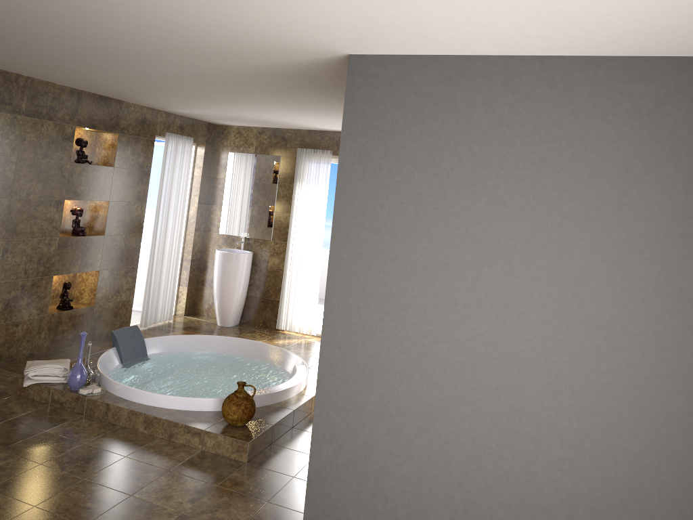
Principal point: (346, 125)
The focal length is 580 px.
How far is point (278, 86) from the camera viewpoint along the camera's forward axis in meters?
4.41

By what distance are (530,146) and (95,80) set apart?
3.82 meters

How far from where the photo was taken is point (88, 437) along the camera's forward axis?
3.85m

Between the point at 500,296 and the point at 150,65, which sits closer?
the point at 500,296

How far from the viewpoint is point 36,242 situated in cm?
531

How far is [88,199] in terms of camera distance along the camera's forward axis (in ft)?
19.3

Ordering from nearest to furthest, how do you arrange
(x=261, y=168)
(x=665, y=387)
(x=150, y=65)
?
(x=665, y=387)
(x=150, y=65)
(x=261, y=168)

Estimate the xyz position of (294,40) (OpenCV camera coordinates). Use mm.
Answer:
(-266, -433, 3002)

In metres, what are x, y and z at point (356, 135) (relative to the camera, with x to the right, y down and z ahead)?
(0.06, 0.05, 3.09)

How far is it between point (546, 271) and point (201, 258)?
587 cm

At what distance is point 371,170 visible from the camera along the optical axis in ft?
9.96

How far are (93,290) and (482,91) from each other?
194 inches

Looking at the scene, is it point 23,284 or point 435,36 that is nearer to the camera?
point 435,36

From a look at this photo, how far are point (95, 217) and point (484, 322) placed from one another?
4765 millimetres

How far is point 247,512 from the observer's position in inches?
124

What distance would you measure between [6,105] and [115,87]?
0.88 m

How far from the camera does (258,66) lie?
3.73m

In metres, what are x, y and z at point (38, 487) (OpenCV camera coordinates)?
(-1.69, 1.98, 3.20)

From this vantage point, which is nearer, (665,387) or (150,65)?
(665,387)

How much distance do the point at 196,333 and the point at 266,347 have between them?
94 centimetres

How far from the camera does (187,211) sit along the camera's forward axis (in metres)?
7.64

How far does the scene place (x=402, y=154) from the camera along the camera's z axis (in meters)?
2.99

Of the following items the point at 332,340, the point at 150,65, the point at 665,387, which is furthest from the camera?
the point at 150,65
